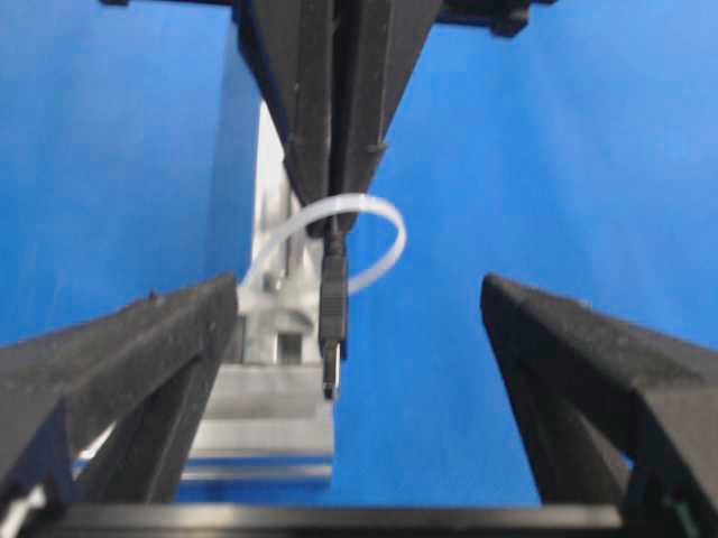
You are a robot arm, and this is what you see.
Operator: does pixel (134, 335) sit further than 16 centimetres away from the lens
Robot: No
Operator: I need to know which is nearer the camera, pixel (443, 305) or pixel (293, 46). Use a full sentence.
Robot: Measured from the camera, the closer of pixel (443, 305) and pixel (293, 46) is pixel (293, 46).
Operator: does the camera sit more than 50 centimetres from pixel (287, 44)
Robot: No
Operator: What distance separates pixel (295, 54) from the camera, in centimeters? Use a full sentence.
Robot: Pixel (295, 54) lies at roughly 19.6 centimetres from the camera.
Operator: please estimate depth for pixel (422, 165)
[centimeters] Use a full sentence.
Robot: From the viewpoint of this photo, pixel (422, 165) is 31.7 centimetres away.
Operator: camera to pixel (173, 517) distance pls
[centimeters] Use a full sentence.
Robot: From the lens, pixel (173, 517) is about 6.5 centimetres away.
